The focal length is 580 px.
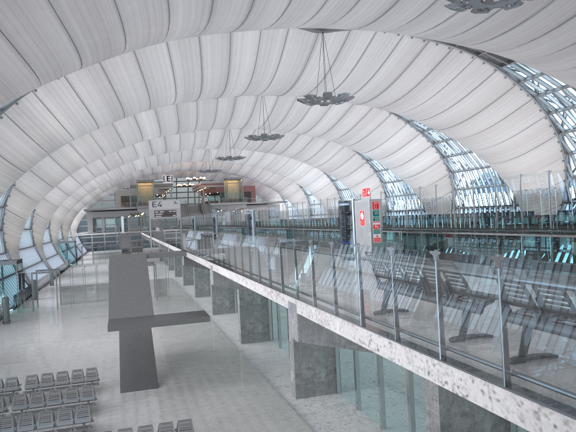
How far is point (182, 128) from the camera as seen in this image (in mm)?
62705

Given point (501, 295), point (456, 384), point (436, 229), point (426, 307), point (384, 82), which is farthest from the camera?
point (384, 82)

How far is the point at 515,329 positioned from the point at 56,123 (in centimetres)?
4026

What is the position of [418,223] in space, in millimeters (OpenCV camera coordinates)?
(4211, 230, 18463)

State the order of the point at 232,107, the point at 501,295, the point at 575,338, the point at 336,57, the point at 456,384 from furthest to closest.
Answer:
the point at 232,107 > the point at 336,57 > the point at 456,384 > the point at 501,295 > the point at 575,338

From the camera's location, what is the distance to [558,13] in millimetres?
29885

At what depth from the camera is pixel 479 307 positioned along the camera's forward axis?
15.9 feet

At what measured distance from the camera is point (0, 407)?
1943cm

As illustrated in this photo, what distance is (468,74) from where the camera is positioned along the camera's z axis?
149 ft

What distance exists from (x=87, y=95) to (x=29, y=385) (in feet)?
73.5

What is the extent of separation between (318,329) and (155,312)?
3357 cm

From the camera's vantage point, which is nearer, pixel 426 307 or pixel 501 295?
pixel 501 295

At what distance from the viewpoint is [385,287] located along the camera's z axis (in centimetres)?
662

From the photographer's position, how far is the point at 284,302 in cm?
1097

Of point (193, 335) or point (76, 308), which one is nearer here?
point (193, 335)

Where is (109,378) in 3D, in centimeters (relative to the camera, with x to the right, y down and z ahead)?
(-751, 683, 2451)

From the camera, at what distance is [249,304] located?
99.5ft

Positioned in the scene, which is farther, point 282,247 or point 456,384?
point 282,247

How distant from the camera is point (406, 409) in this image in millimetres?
15826

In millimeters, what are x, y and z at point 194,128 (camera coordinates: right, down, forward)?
(-10270, -9643, 63583)

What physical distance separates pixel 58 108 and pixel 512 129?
3654cm

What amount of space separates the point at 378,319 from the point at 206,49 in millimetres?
35672

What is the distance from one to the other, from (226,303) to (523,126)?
29607 millimetres
